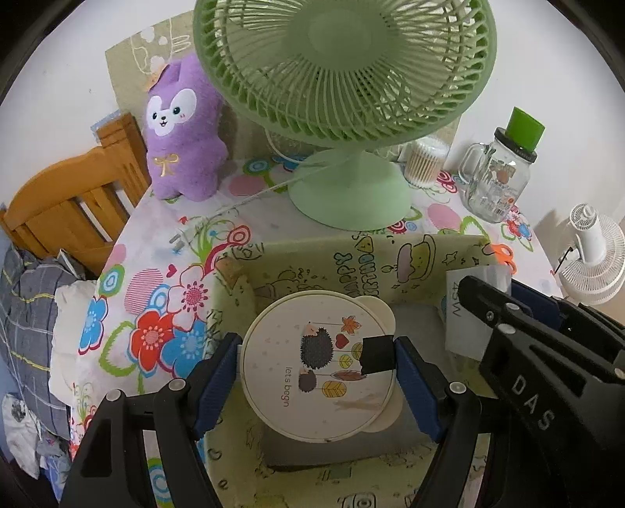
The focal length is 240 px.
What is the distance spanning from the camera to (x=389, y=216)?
0.292 metres

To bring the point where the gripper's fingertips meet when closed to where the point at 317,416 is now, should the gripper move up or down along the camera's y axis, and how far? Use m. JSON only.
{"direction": "down", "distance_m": 0.028}

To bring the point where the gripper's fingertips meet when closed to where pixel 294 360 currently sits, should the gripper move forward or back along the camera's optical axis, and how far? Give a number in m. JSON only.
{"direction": "back", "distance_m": 0.026}

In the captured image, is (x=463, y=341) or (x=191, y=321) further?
(x=191, y=321)

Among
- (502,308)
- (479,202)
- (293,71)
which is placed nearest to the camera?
(502,308)

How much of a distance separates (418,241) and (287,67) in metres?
0.145

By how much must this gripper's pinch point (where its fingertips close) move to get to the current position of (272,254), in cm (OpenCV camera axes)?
(-2.6, -4.6, 1.4)

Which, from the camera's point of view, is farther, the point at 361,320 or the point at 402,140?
the point at 402,140

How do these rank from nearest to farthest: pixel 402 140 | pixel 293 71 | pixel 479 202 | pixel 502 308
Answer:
pixel 502 308
pixel 293 71
pixel 402 140
pixel 479 202

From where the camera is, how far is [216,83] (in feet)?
0.453

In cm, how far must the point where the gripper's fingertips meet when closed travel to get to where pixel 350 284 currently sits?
5.9

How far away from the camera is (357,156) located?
0.270 meters

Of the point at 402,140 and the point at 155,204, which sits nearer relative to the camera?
the point at 402,140

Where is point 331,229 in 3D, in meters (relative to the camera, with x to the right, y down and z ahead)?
(0.020, -0.053, 0.287)

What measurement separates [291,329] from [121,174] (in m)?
0.468

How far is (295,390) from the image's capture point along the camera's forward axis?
0.320 feet

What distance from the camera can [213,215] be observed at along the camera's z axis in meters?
0.296

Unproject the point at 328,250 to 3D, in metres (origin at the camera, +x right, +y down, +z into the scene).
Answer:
(0.008, -0.014, 0.147)

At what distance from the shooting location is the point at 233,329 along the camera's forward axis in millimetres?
133

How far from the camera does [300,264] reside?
0.155m

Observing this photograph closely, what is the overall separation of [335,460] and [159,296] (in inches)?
9.62

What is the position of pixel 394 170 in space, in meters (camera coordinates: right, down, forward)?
(0.121, -0.159, 0.332)

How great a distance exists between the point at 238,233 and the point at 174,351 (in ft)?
0.513

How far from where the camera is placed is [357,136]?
17.5cm

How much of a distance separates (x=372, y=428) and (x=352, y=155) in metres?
0.277

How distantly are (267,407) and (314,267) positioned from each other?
9.3 cm

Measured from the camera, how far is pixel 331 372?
0.103 meters
